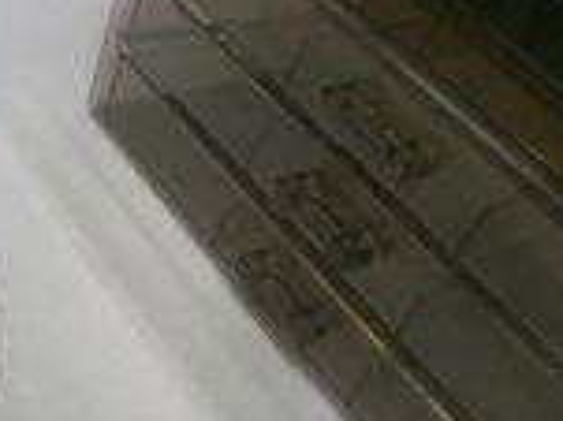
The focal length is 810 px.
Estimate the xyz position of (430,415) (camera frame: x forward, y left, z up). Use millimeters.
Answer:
(228, -41, -57)

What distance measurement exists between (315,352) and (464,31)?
0.143 meters

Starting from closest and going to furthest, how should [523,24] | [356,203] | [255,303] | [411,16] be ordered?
1. [356,203]
2. [255,303]
3. [523,24]
4. [411,16]

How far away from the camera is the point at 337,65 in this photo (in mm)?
225

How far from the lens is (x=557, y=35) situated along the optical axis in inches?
11.69

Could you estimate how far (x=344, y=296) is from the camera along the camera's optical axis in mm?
240

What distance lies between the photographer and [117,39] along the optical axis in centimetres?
29.2

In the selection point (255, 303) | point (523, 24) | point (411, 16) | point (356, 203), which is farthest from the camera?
point (411, 16)

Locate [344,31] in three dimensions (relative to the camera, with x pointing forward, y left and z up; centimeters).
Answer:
(22.1, -1.7, 4.9)

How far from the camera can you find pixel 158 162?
0.292m

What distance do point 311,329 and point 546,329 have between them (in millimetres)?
75

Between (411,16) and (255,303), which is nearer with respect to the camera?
(255,303)

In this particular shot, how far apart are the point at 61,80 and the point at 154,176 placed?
0.207 feet

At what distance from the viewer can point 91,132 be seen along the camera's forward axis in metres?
0.306

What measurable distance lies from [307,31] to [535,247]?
3.43 inches

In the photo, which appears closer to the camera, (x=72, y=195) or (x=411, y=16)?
(x=72, y=195)

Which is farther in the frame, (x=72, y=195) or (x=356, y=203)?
(x=72, y=195)

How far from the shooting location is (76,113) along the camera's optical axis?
0.310 metres

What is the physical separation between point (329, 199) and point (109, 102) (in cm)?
11.2

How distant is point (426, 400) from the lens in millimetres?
227

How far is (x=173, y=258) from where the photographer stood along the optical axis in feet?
0.896

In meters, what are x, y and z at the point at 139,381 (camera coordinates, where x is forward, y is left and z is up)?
(0.234, 0.041, -0.049)
